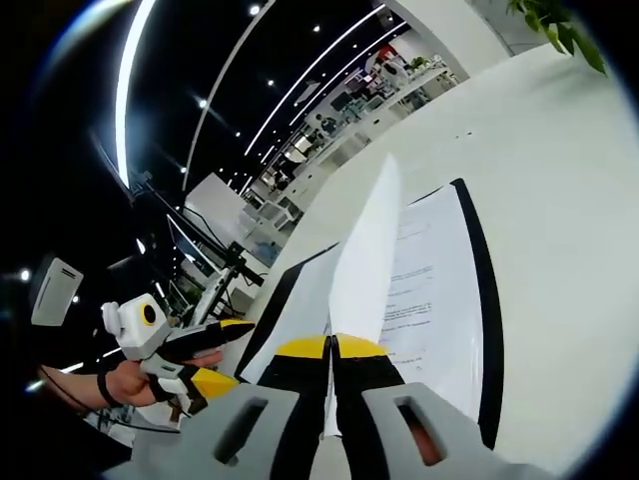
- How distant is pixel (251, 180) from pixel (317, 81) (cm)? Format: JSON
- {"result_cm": 351.7}
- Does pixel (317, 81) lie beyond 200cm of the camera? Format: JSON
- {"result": true}
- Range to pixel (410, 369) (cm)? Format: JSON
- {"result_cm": 13.8}
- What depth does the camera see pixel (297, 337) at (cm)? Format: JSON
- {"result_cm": 30.0}
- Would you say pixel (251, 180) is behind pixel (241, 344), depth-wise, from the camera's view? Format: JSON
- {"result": true}
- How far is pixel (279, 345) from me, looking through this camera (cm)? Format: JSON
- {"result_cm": 32.4}
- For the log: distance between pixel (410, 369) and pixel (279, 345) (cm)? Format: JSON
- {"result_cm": 24.8}
